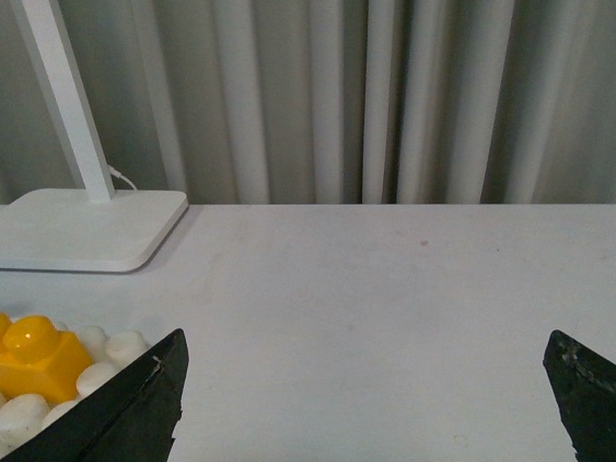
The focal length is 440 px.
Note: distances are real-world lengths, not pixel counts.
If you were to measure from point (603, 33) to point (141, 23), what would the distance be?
20.66 inches

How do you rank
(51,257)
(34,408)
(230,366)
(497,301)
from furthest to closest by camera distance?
(51,257) → (497,301) → (230,366) → (34,408)

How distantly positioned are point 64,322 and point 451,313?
34.2cm

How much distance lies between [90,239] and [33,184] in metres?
0.245

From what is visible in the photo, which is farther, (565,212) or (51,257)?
(565,212)

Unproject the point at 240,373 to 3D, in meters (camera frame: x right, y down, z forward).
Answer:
(-0.051, 0.108, 0.328)

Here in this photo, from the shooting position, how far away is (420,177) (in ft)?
1.866

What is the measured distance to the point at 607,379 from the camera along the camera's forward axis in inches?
3.07

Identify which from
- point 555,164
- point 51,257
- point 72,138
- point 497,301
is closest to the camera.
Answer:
point 497,301

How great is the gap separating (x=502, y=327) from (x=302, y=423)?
0.616 ft

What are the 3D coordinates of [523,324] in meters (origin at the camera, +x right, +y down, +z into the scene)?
(0.183, 0.079, 0.360)

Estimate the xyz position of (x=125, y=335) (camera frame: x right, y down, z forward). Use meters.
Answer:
(-0.134, 0.077, 0.322)

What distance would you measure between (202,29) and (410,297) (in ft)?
1.279

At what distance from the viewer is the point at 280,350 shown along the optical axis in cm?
34.7

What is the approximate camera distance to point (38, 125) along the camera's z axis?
0.596 m

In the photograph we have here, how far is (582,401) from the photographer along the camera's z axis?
0.275ft

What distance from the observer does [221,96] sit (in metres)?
0.560

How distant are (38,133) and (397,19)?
490 millimetres

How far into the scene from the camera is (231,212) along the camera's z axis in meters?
0.568

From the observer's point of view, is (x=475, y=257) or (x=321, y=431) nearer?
(x=321, y=431)

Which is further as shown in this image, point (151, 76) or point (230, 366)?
point (151, 76)

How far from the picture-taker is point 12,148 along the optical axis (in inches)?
24.22

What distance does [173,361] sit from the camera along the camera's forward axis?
0.295 feet
